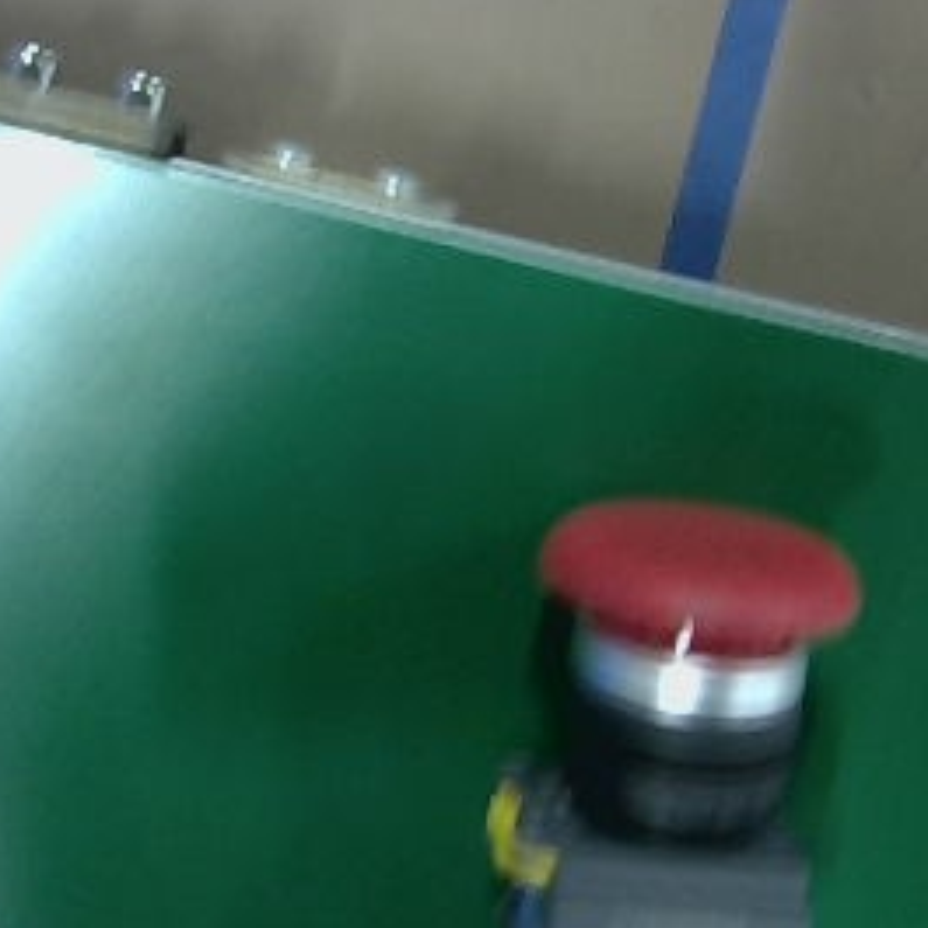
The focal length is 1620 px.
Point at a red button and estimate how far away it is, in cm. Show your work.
Position in the image: (642, 565)
Edge pixels: (545, 551), (859, 606)
Size in the image = √((859 − 545)² + (606 − 551)²) = 319 px
Real size ≈ 4.3 cm
Depth = focal length × real size ÷ size in the image = 1620 × 4.3 ÷ 319 = 21.8 cm
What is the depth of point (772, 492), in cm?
22.2
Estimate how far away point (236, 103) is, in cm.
28.2
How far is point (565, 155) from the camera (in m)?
0.28
